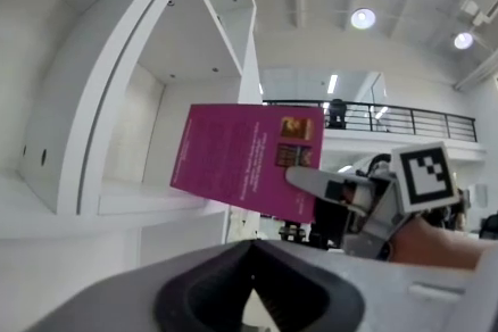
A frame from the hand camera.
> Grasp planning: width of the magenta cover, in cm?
14.2 cm
